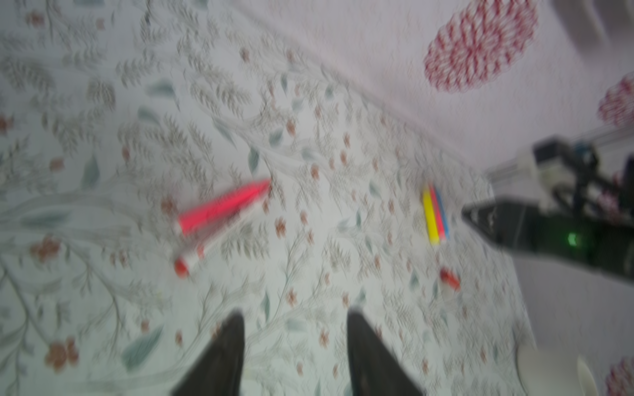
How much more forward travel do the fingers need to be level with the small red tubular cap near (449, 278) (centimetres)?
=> The remaining forward travel before the fingers are even with the small red tubular cap near (449, 278) is 24.0 centimetres.
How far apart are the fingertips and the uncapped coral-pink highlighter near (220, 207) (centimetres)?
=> From the fingertips, the distance to the uncapped coral-pink highlighter near (220, 207) comes to 17.6 centimetres.
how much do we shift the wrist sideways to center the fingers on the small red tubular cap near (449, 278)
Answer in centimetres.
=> In the left-right direction, the small red tubular cap near (449, 278) is displaced from the claw by 28.6 centimetres right.
